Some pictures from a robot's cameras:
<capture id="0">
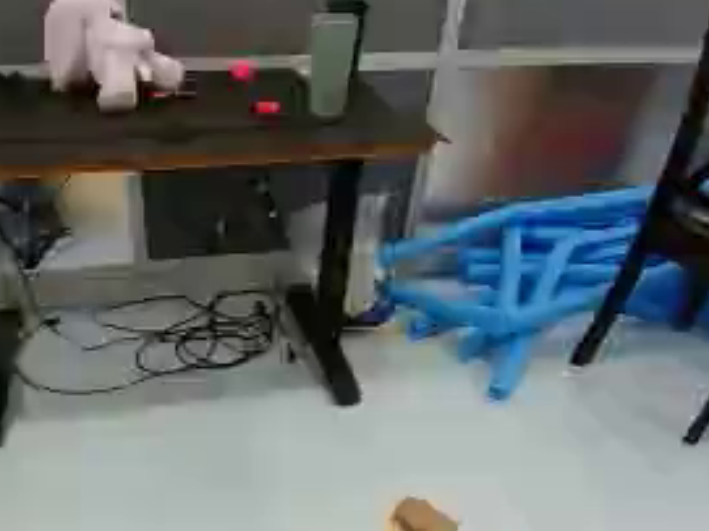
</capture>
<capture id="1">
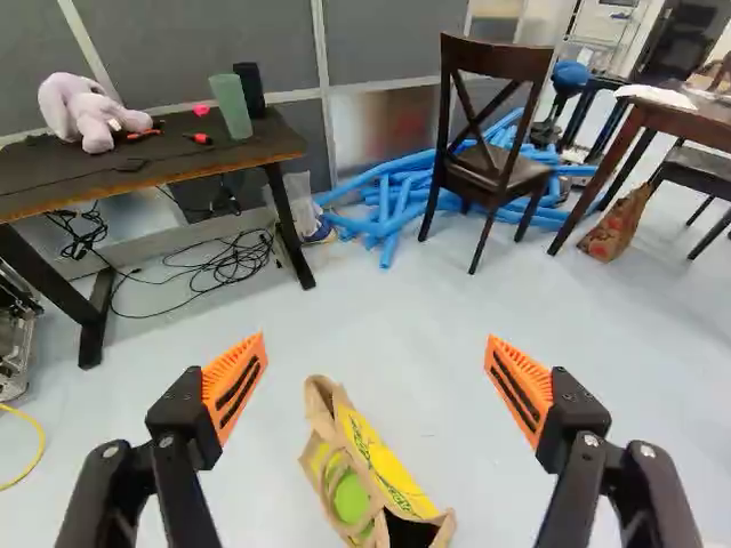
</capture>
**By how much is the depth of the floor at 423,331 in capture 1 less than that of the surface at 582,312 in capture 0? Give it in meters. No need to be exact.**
0.8 metres

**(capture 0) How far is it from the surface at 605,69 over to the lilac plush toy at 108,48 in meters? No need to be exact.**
Around 1.4 metres

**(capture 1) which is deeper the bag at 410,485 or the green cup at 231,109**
The green cup

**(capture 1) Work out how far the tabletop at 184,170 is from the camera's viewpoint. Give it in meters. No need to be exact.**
Around 0.8 metres

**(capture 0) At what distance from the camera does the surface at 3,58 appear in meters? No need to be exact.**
Around 1.5 metres

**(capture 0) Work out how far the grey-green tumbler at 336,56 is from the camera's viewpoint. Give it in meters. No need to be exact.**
Around 1.4 metres

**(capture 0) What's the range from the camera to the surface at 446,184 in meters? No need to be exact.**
Around 2.1 metres

